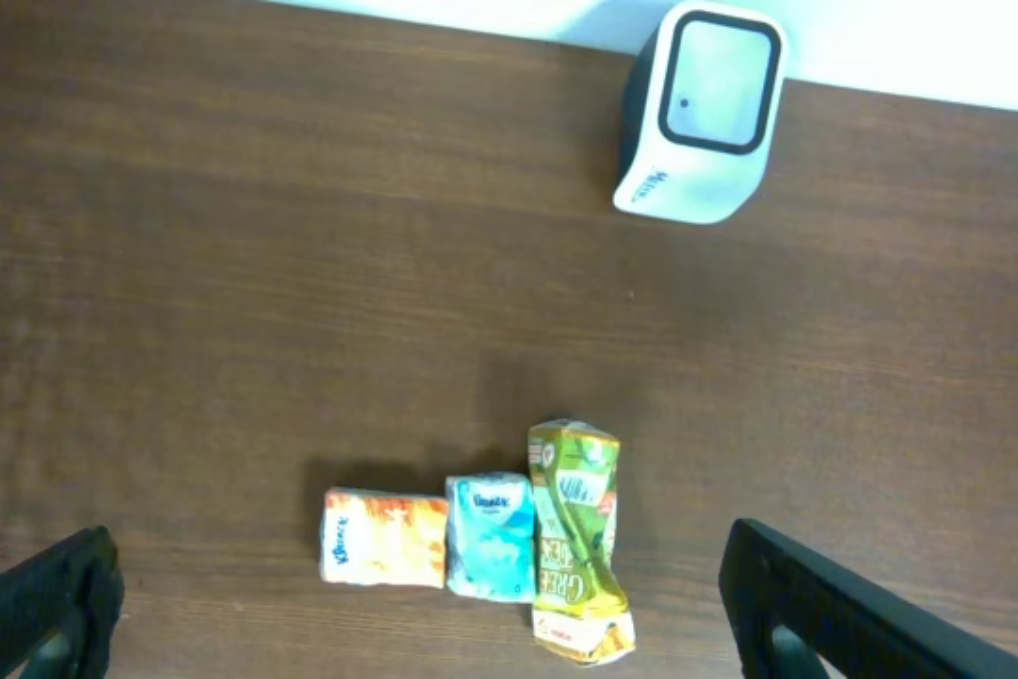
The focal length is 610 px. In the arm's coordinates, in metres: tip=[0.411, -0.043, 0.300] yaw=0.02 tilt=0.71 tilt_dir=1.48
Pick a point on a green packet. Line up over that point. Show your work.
Green packet: pixel (581, 606)
Where the gripper would land: (378, 512)
Gap right in the image: about 0.117 m
Gap up in the image: about -0.050 m
Image right, in the arm's axes = (cos(yaw), sin(yaw)) = (cos(0.02), sin(0.02)) = (1.000, 0.020)
Image up, in the arm's axes = (-sin(yaw), cos(yaw)) = (-0.020, 1.000)
Move = gap right * image right + gap up * image up = 0.117 * (1.000, 0.020) + (-0.050) * (-0.020, 1.000) = (0.118, -0.048) m
Goal = tip + move = (0.411, -0.043) + (0.118, -0.048) = (0.529, -0.091) m
Length of the move = sqrt(0.118^2 + (-0.048)^2) = 0.127 m
Lined up before moving (within 0.02 m)? 0.127 >= 0.02, so no
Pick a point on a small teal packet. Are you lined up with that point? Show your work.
Small teal packet: pixel (492, 512)
Where the gripper would land: (378, 512)
Gap right in the image: about 0.069 m
Gap up in the image: about 0.002 m
Image right, in the arm's axes = (cos(yaw), sin(yaw)) = (cos(0.02), sin(0.02)) = (1.000, 0.020)
Image up, in the arm's axes = (-sin(yaw), cos(yaw)) = (-0.020, 1.000)
Move = gap right * image right + gap up * image up = 0.069 * (1.000, 0.020) + 0.002 * (-0.020, 1.000) = (0.069, 0.003) m
Goal = tip + move = (0.411, -0.043) + (0.069, 0.003) = (0.480, -0.040) m
Length of the move = sqrt(0.069^2 + 0.003^2) = 0.069 m
Lined up (within 0.02 m)? 0.069 >= 0.02, so no
